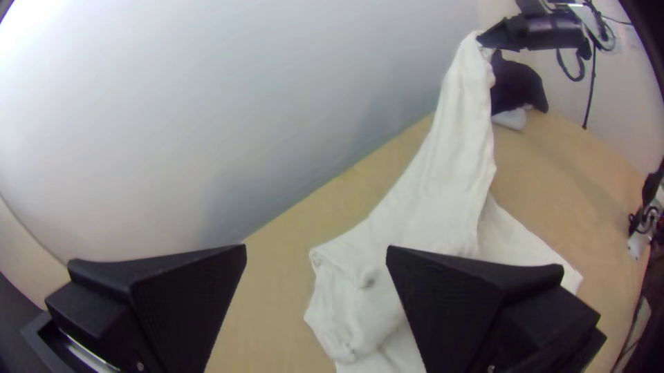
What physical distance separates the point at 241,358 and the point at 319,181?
1.709ft

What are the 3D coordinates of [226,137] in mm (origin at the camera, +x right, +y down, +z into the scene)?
(-212, -128, 533)

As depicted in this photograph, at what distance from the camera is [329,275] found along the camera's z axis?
0.38m

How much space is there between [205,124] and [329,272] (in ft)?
1.37

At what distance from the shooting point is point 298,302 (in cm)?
38.5

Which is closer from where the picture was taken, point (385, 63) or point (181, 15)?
point (181, 15)

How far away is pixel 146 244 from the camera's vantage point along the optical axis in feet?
1.86

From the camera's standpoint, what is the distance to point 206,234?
0.64 meters

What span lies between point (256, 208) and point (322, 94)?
0.36 meters

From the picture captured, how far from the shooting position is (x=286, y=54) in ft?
1.60

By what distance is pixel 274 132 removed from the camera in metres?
0.58

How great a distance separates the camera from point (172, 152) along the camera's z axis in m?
0.49

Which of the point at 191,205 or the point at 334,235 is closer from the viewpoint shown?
the point at 334,235

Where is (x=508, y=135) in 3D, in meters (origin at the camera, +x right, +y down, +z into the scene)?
(0.485, -0.139, 0.441)

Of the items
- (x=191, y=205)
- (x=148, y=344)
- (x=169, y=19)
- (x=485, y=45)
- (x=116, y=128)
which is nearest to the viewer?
(x=148, y=344)

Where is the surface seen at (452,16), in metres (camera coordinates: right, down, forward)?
(0.496, -0.632, 0.577)

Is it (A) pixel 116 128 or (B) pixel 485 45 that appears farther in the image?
(A) pixel 116 128

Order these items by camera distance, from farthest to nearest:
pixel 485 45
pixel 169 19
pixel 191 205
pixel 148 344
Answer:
1. pixel 191 205
2. pixel 169 19
3. pixel 485 45
4. pixel 148 344

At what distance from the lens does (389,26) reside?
0.54 m

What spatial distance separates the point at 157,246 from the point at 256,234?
1.127 feet

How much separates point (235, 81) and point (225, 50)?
0.08m

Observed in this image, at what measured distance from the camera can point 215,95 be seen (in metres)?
0.47

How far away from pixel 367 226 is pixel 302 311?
18.9 cm
